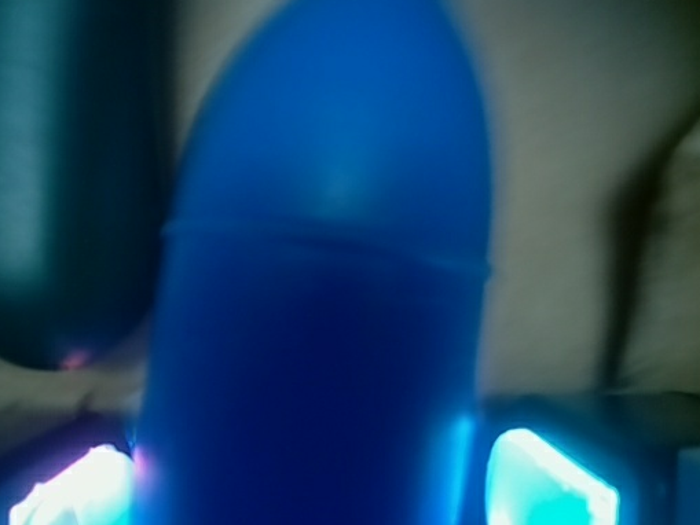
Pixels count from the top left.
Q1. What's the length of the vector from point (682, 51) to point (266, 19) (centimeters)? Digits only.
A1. 7.2

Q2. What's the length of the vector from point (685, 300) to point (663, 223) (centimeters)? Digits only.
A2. 1.4

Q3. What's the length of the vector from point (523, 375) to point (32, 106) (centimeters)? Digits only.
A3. 8.6

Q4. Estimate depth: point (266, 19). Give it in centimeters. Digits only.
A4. 7.3

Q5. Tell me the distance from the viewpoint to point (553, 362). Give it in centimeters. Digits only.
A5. 7.9

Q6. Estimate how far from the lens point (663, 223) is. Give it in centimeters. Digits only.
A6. 8.3

